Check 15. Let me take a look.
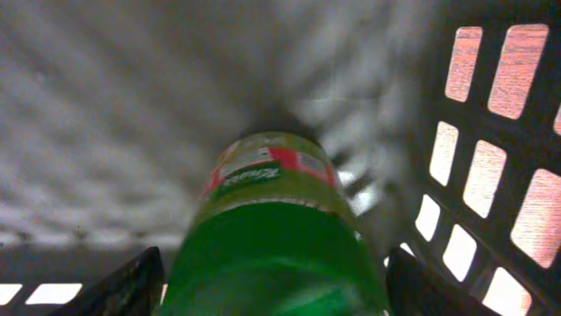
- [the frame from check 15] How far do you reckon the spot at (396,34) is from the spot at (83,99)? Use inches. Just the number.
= 5.9
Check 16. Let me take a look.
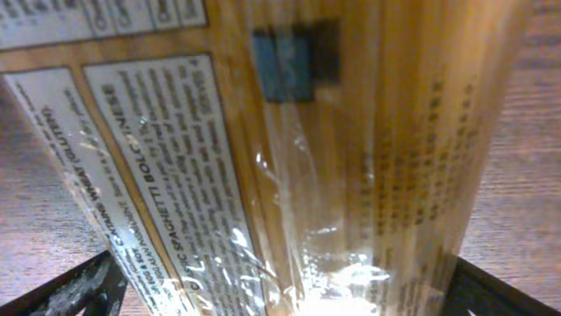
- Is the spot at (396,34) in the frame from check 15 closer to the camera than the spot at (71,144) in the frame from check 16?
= No
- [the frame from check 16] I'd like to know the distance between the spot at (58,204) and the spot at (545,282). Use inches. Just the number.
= 6.5
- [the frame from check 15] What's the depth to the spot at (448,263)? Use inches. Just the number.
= 4.6
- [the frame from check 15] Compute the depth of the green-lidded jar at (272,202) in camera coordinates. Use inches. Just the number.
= 3.4
